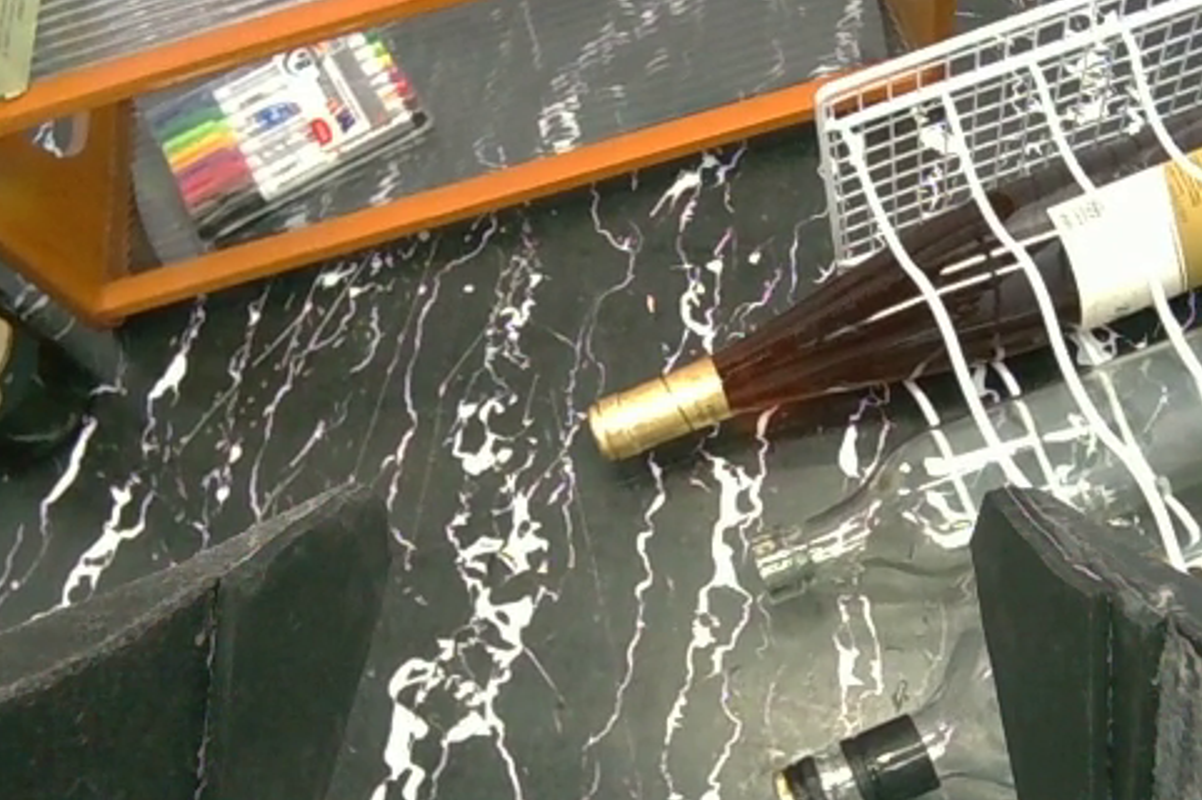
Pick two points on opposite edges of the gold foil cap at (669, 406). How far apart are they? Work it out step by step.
Actual size: about 6.0 cm
Edge pixels: (596, 436), (721, 386)
Apparent size = sqrt((721 - 596)^2 + (436 - 386)^2) = 135 px
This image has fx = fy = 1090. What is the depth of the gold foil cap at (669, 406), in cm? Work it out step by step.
Distance = focal length * actual size / apparent size = 1090 * 6.0 / 135 = 48.4 cm
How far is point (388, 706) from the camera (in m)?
0.48
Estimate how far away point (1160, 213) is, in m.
0.46
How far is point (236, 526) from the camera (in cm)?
53.7
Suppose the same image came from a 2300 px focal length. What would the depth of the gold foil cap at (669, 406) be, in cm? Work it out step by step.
Distance = focal length * actual size / apparent size = 2300 * 6.0 / 135 = 102.2 cm
